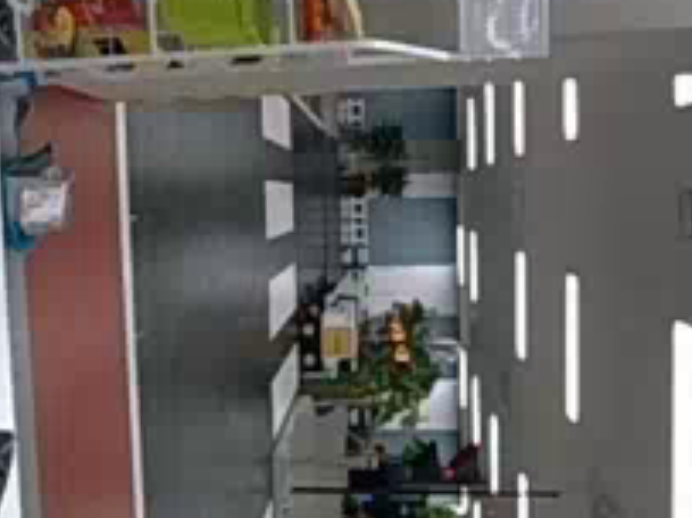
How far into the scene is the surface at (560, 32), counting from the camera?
The surface at (560, 32) sits about 2036 millimeters away.
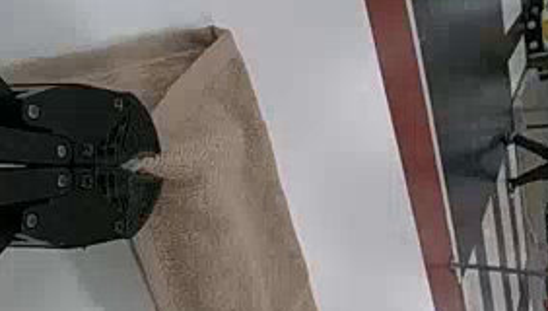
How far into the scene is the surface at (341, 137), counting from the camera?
The surface at (341, 137) sits about 450 millimeters away.
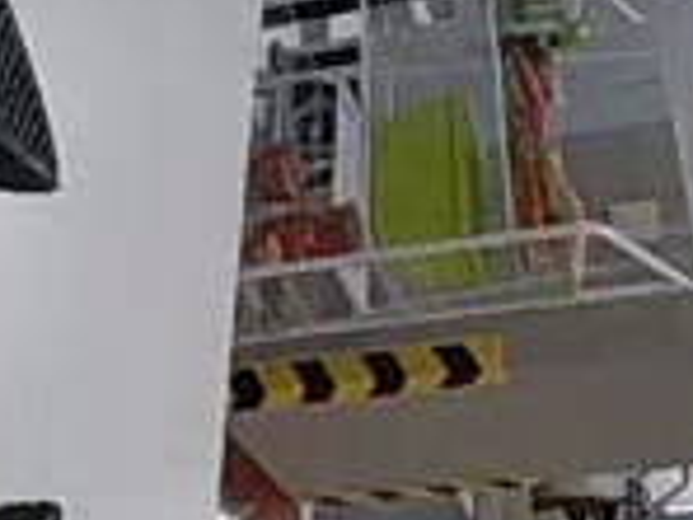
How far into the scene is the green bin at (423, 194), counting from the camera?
The green bin at (423, 194) sits about 1962 millimeters away.
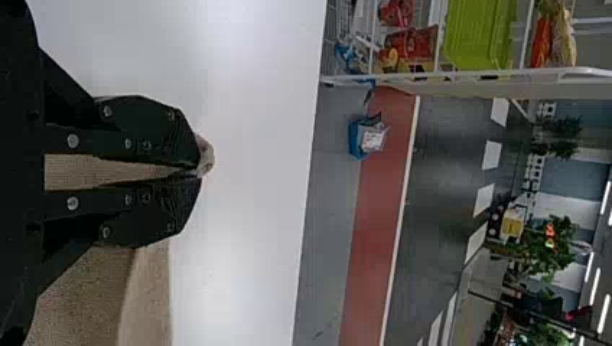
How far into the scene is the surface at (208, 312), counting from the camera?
The surface at (208, 312) sits about 342 millimeters away.
